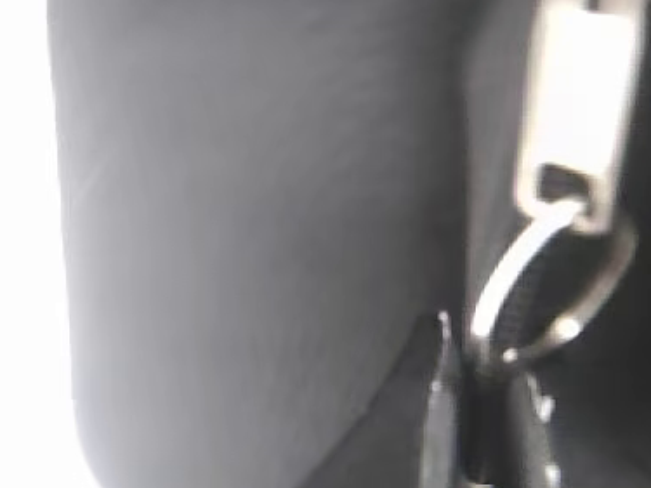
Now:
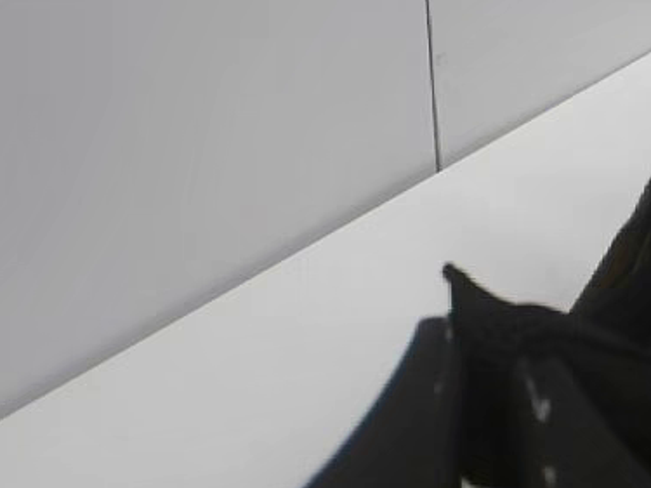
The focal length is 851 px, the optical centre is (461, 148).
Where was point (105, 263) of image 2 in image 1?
out of view
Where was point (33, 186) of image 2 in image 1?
out of view
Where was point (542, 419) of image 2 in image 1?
on the gripper
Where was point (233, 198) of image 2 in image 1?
out of view
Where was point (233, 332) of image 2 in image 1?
out of view
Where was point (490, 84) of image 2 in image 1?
out of view
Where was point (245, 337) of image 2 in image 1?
out of view
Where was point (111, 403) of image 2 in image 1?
out of view
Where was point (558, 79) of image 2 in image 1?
out of view
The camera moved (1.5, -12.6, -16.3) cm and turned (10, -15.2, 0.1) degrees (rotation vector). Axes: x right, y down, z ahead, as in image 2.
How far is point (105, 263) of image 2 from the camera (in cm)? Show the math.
Match in image 1: out of view, so can't triangulate
Depth by eye: about 50.0 cm
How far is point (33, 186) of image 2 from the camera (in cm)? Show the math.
Match in image 1: out of view, so can't triangulate
Depth by eye: about 45.3 cm
